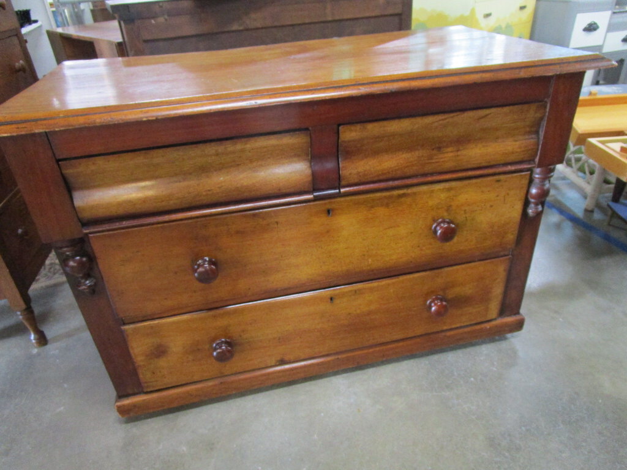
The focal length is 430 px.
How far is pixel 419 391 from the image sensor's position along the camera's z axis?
3.80 feet

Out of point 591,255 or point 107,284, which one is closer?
point 107,284

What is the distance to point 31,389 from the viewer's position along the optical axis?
123cm

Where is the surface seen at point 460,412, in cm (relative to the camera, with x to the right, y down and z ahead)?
(38, 46, 110)

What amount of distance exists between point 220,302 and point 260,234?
20cm

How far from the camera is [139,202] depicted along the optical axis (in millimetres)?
844

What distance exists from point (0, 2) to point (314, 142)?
1.43 metres

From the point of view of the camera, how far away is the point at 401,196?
969 millimetres

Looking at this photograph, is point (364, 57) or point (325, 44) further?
point (325, 44)

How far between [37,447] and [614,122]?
7.58 feet

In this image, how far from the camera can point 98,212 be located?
836 millimetres

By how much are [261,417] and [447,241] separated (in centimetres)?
66

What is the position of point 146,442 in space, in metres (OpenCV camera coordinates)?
(-0.42, 0.52, 1.07)

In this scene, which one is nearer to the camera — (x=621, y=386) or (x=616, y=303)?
(x=621, y=386)

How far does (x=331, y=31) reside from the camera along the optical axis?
1571 millimetres

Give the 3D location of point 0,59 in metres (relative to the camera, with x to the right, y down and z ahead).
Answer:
(-1.07, -0.60, 1.47)

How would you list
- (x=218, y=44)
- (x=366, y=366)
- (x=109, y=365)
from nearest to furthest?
(x=109, y=365) < (x=366, y=366) < (x=218, y=44)

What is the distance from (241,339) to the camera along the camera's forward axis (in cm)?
107

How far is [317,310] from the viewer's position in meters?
1.08

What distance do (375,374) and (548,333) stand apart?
1.83 feet

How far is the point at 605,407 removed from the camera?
1.08 meters

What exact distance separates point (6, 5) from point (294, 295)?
1.55 meters

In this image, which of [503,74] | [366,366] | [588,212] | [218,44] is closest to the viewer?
[503,74]
